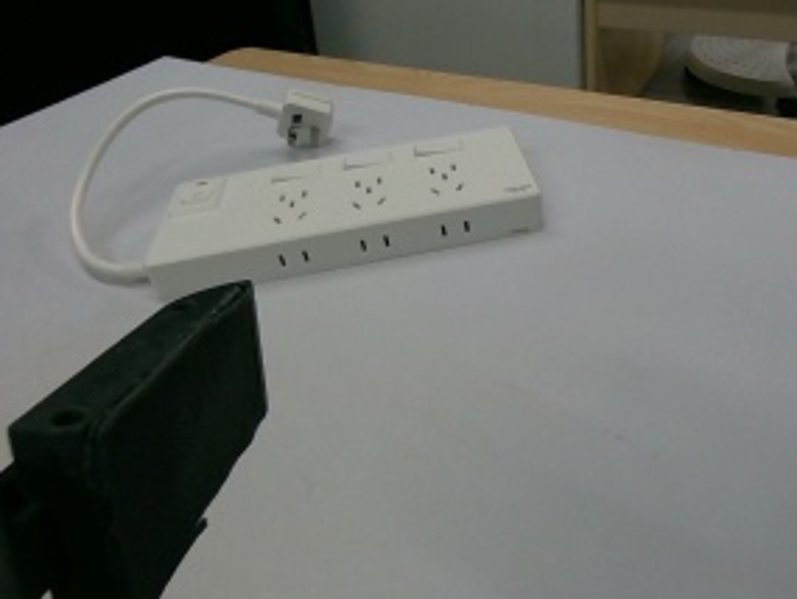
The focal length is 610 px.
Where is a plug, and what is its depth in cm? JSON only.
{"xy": [306, 110], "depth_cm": 42.6}
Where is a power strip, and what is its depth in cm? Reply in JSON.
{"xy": [320, 214], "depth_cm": 33.2}
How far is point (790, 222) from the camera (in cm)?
32.2
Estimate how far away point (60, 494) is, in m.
0.06
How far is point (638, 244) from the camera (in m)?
0.32
